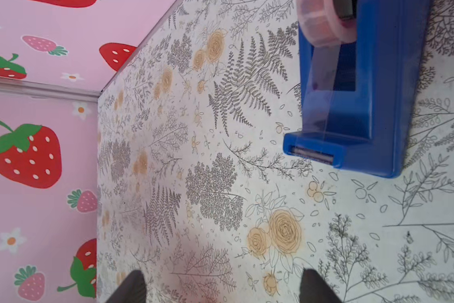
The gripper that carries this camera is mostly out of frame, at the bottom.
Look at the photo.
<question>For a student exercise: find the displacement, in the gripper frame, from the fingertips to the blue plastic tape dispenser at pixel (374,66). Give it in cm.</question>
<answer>8.4 cm to the right, 5.3 cm up and 8.9 cm forward.</answer>
